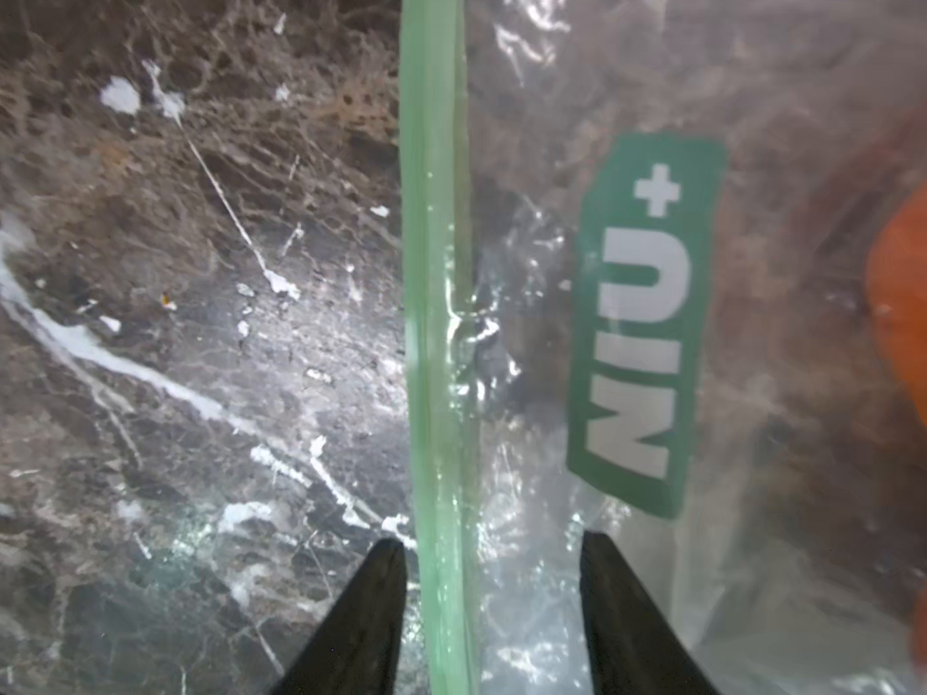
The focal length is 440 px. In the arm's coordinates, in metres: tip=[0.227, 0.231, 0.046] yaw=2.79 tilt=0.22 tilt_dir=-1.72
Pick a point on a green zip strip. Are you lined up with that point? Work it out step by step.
Green zip strip: pixel (430, 463)
Going straight down, the gripper lands at: (501, 461)
Offset right in the image ≈ -0.020 m
Offset up in the image ≈ -0.001 m
Image right, in the arm's axes = (cos(yaw), sin(yaw)) = (cos(2.79), sin(2.79)) = (-0.939, 0.344)
Image up, in the arm's axes = (-sin(yaw), cos(yaw)) = (-0.344, -0.939)
Move = offset right × image right + offset up × image up = -0.020 × (-0.939, 0.344) + (-0.001) × (-0.344, -0.939) = (0.019, -0.006) m
New position = tip + move = (0.227, 0.231) + (0.019, -0.006) = (0.246, 0.225) m
Length of the move = √(0.019² + (-0.006)²) = 0.01992 m
Lined up (within 0.02 m)? 0.01992 < 0.02, so yes
